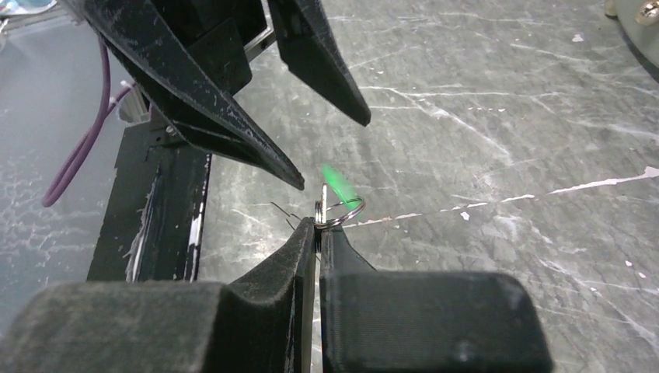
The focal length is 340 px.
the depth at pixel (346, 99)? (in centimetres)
~19.5 centimetres
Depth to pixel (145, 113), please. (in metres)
~0.448 metres
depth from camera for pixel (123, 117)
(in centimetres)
~45.2 centimetres
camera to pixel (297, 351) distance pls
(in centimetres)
~6.6 centimetres
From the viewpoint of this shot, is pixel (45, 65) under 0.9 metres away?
yes
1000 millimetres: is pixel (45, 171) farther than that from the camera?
no
